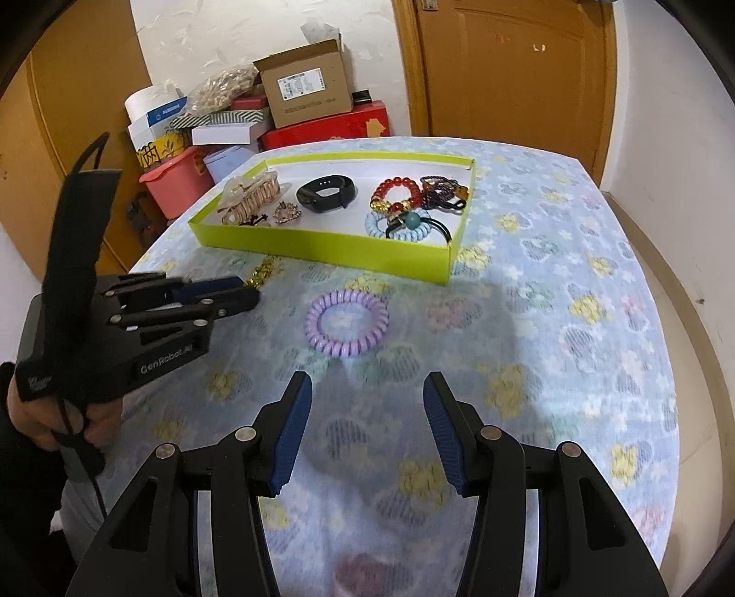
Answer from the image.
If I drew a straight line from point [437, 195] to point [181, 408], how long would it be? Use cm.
26.5 centimetres
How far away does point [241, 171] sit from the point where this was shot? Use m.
0.432 metres
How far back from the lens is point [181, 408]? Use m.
0.154 metres
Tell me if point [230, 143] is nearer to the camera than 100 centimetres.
yes
